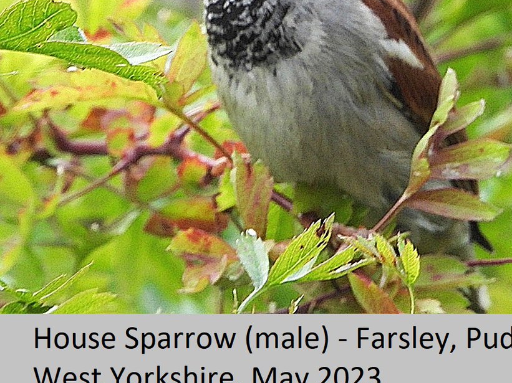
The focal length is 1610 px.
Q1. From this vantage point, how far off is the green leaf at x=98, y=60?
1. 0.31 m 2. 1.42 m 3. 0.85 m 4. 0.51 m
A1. 1. 0.31 m

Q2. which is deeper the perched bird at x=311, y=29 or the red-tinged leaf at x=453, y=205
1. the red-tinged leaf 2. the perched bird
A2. 2. the perched bird

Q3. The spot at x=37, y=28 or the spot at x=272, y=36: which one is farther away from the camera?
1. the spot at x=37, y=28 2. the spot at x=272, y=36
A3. 2. the spot at x=272, y=36

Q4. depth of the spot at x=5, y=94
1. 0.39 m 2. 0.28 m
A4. 1. 0.39 m

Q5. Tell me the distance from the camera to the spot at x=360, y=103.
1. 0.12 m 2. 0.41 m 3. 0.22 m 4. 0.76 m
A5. 2. 0.41 m

